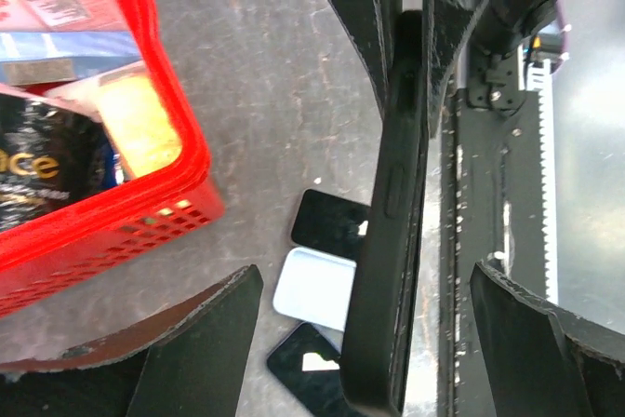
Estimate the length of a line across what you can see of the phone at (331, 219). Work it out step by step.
Actual size ≈ 6.5 cm
Edges: (322, 251), (338, 197)
Apparent size = √((338 − 322)² + (251 − 197)²) = 56 px
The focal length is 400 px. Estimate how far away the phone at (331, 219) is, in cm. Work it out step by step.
Distance from the camera = focal length × actual size / apparent size = 400 × 6.5 / 56 = 46.4 cm
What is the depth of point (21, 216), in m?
0.28
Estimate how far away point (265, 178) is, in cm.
47.4
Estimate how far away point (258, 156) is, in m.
0.48
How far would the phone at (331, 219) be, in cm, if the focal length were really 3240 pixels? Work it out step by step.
Distance from the camera = focal length × actual size / apparent size = 3240 × 6.5 / 56 = 376.1 cm
